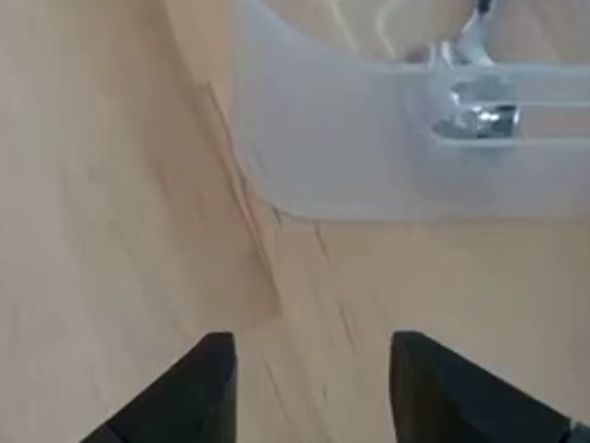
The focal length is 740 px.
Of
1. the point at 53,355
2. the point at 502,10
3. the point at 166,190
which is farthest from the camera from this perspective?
the point at 502,10

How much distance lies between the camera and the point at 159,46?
8.43 inches

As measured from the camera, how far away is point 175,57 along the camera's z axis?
214 millimetres

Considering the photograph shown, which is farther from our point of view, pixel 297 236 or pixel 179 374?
pixel 297 236

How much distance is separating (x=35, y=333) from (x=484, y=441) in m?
0.13

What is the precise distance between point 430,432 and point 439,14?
173 mm

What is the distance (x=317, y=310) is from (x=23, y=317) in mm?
74

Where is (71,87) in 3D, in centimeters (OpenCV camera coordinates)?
(-6.3, -3.8, 20.5)

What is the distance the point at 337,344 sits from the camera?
0.614ft

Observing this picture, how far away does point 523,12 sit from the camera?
241mm

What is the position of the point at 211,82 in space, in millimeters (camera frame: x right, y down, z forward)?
(-24, -40, 213)

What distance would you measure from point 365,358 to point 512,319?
0.138ft

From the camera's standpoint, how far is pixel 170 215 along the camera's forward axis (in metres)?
0.19

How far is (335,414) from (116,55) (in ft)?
0.39

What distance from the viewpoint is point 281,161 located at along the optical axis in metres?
0.20

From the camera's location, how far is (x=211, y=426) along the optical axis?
0.251 ft

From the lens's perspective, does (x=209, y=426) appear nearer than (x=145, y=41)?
Yes

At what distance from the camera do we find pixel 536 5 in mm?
243

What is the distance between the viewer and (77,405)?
0.17 meters

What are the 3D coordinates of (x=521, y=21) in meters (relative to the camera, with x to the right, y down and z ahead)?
(0.072, -0.064, 0.239)

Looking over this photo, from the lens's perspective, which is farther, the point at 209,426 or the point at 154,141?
the point at 154,141

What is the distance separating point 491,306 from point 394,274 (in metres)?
0.03

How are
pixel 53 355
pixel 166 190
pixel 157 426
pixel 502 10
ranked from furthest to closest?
1. pixel 502 10
2. pixel 166 190
3. pixel 53 355
4. pixel 157 426
